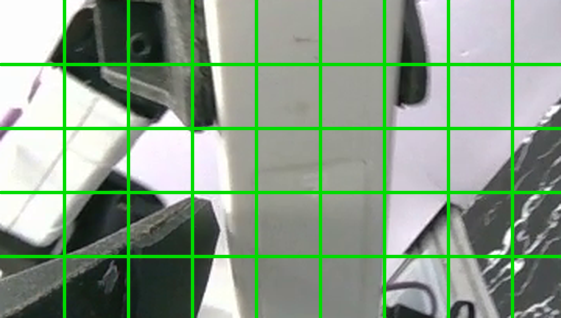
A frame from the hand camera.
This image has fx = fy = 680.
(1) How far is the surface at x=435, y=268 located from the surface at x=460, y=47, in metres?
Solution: 0.277
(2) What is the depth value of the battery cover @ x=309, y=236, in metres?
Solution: 0.149
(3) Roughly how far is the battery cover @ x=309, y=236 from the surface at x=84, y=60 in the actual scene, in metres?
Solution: 0.222
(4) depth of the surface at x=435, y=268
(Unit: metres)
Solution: 0.833
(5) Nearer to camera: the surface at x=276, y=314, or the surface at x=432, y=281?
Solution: surface at x=276, y=314
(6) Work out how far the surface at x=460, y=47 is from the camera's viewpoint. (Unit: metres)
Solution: 0.775
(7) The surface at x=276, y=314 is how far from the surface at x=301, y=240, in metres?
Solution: 0.023
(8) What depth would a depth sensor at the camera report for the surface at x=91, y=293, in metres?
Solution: 0.104
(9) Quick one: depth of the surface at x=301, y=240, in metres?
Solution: 0.150
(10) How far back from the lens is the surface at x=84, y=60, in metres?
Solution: 0.340
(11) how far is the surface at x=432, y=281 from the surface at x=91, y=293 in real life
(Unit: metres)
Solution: 0.767
